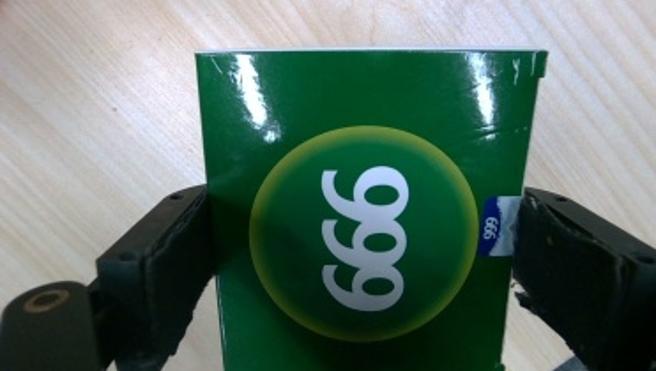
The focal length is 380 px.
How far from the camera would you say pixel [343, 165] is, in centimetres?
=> 8.6 cm.
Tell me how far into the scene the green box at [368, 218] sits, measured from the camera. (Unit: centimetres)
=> Somewhere near 8.9 cm.
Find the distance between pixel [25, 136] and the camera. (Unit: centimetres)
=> I'd estimate 18.4 cm.
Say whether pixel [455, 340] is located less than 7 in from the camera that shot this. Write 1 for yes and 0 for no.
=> 1
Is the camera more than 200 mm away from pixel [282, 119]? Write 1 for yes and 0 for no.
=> 0
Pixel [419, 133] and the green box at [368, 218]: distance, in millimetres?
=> About 22 mm.
